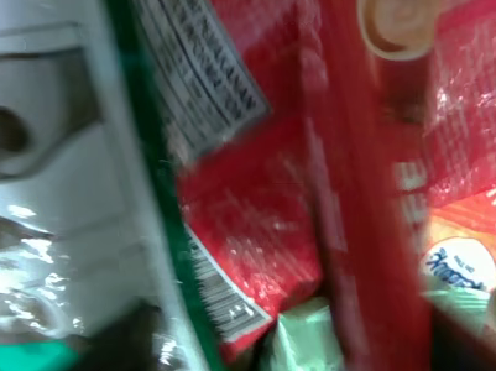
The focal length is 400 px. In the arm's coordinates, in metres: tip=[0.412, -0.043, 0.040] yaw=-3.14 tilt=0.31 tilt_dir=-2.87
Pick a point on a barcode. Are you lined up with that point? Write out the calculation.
Barcode: pixel (239, 317)
Going straight down, the gripper lands at: (260, 303)
Error right in the image ≈ -0.005 m
Error up in the image ≈ -0.007 m
Image right, in the arm's axes = (cos(yaw), sin(yaw)) = (cos(-3.14), sin(-3.14)) = (-1.000, -0.002)
Image up, in the arm's axes = (-sin(yaw), cos(yaw)) = (0.002, -1.000)
Move = error right × image right + error up × image up = -0.005 × (-1.000, -0.002) + (-0.007) × (0.002, -1.000) = (0.005, 0.007) m
Target = tip + move = (0.412, -0.043) + (0.005, 0.007) = (0.417, -0.036) m
Length of the move = √(0.005² + 0.007²) = 0.009 m
Lined up (within 0.02 m)? 0.009 < 0.02, so yes
